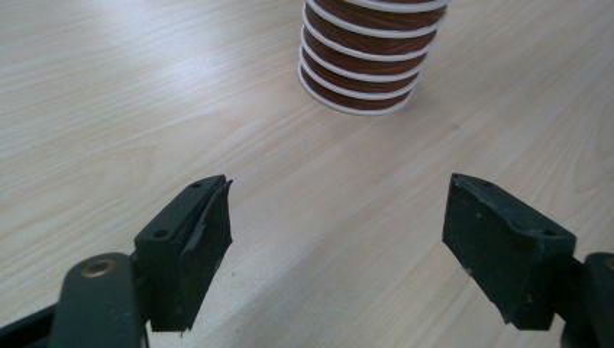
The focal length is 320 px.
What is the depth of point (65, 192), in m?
0.16
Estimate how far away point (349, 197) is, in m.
0.18
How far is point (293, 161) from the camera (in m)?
0.19
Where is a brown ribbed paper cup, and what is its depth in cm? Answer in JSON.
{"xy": [367, 39], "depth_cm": 17.3}
